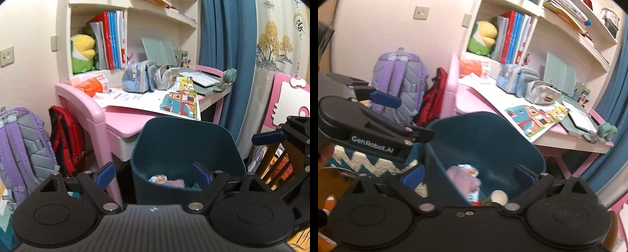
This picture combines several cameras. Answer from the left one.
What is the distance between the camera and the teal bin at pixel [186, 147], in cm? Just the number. 41.4
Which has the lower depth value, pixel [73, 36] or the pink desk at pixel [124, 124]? pink desk at pixel [124, 124]
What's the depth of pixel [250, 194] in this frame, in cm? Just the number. 5.9
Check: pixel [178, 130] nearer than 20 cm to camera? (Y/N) N
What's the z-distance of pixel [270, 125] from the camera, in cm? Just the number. 87.7
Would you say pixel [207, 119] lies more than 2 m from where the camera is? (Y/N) N
